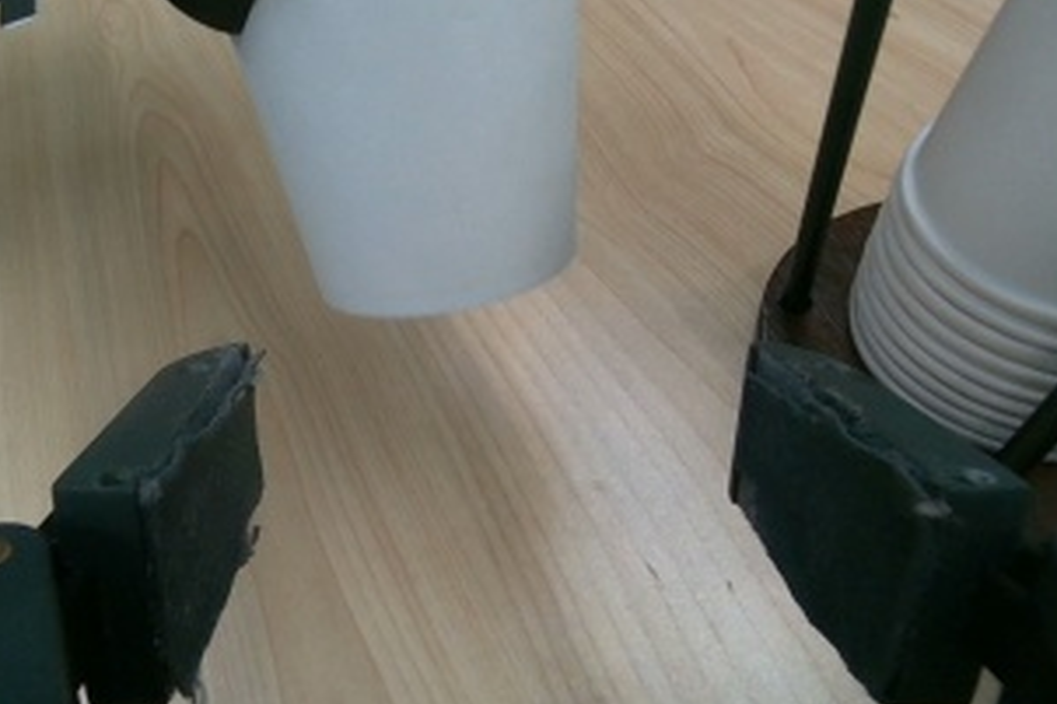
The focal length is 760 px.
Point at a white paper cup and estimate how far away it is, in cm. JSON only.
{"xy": [407, 40], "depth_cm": 11.3}
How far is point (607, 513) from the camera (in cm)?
19.2
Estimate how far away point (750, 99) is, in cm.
27.7
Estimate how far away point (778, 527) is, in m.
0.09
